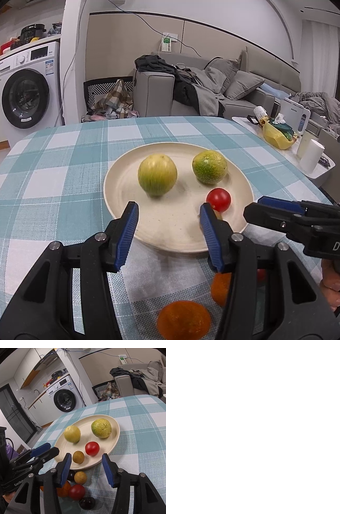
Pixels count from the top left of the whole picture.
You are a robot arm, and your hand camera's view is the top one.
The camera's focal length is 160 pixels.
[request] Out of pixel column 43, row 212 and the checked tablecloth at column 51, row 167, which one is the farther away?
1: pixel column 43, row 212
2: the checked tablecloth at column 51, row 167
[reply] 2
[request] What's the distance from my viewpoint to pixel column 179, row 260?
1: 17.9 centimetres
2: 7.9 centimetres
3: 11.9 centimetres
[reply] 1
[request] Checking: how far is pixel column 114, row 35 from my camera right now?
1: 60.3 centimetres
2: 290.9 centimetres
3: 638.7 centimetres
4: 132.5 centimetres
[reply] 4
